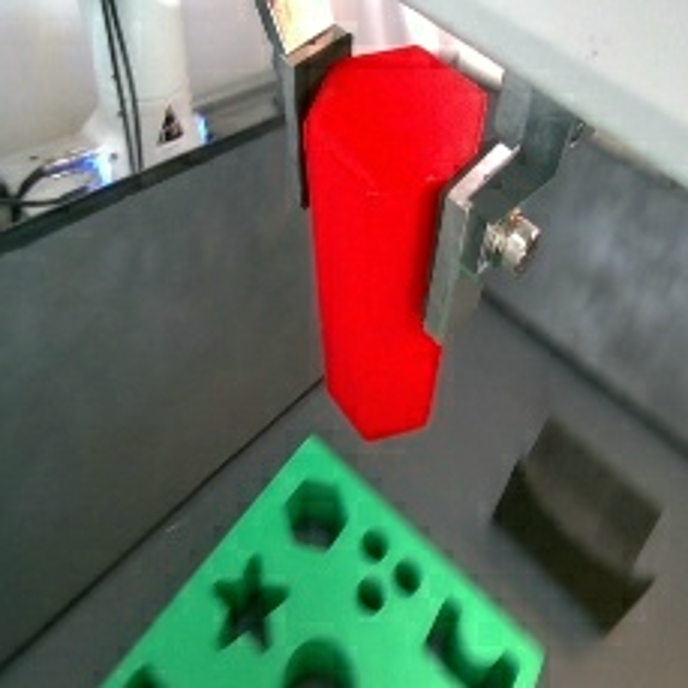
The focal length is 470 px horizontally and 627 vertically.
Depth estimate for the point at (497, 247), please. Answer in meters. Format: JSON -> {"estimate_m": 0.103}
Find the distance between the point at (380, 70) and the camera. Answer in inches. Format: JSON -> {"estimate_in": 5.1}
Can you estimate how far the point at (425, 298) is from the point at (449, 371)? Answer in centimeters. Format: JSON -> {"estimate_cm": 44.9}
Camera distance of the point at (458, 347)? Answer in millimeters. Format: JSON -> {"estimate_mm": 594}
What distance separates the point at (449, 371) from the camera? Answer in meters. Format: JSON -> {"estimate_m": 0.569}
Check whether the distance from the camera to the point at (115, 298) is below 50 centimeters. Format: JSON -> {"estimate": true}
